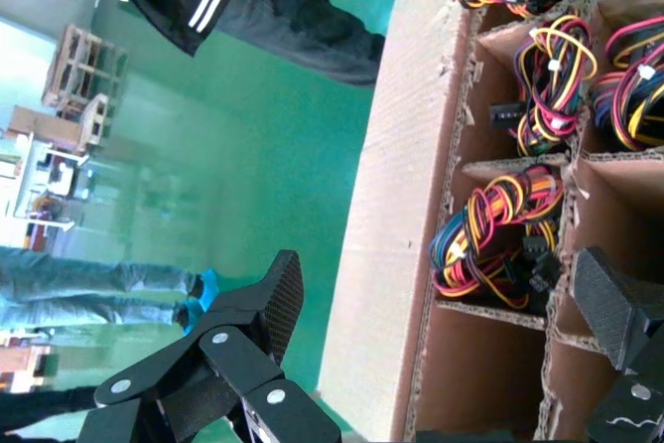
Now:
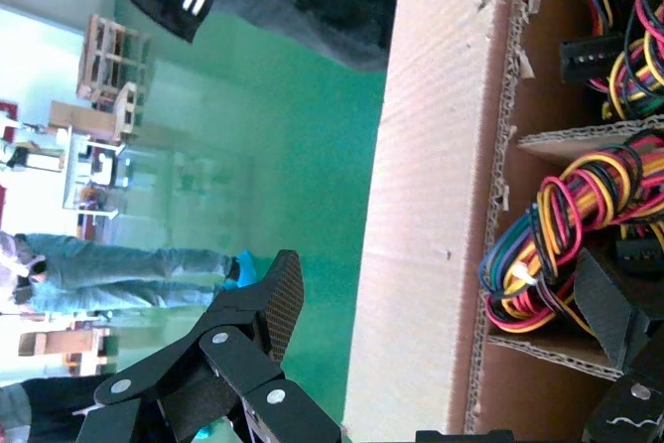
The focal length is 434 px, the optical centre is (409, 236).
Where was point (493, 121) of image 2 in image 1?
[445, 152]
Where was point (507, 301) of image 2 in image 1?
[447, 272]
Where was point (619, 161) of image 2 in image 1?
[518, 181]
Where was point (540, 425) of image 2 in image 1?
[470, 374]
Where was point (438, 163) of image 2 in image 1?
[405, 180]
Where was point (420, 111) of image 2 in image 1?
[394, 142]
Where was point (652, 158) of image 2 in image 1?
[538, 180]
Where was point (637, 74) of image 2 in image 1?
[532, 129]
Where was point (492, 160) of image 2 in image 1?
[443, 179]
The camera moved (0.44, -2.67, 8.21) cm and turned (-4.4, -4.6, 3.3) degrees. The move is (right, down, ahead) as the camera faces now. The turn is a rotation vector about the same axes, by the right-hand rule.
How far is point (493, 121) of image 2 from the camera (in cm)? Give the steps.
Match in image 1: (445, 152)
Lens distortion: small
Corrected for the turn = (445, 152) rotated by (4.4, 4.6, -3.3) degrees = (475, 113)
Disparity in x = 475 - 493 = -18 px
Pixels from centre = 475 - 409 = 66 px
Depth = (focal length * move right - pixels from centre * move ahead) / disparity = (434 * 0.44 - 66 * 8.21) / (-18) = (190.96 - 541.86) / (-18) = -350.9 / (-18) = 19.5 cm
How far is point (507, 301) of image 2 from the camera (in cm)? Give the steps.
Match in image 1: (447, 272)
Lens distortion: small
Corrected for the turn = (447, 272) rotated by (4.4, 4.6, -3.3) degrees = (483, 236)
Disparity in y = 236 - 301 = -65 px
Pixels from centre = 236 - 236 = 0 px
Depth = (focal length * move down - pixels from centre * move ahead) / disparity = (434 * (-2.67) - 0 * 8.21) / (-65) = (-1158.78 - 0) / (-65) = -1158.78 / (-65) = 17.8 cm
